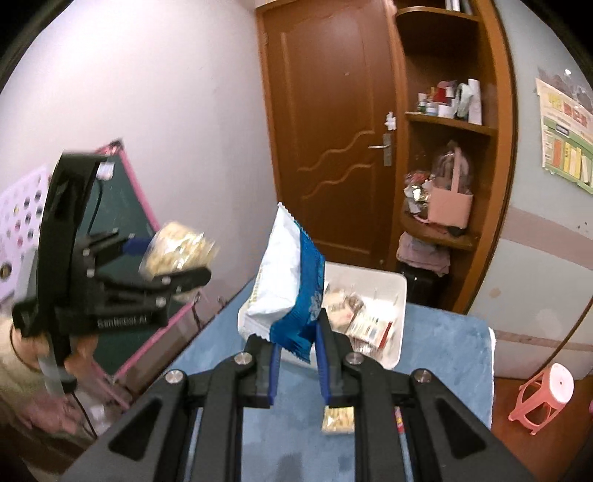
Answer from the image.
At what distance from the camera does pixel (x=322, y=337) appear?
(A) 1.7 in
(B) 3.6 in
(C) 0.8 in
B
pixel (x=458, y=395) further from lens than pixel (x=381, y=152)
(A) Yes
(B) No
B
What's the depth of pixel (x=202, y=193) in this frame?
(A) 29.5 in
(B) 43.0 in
B
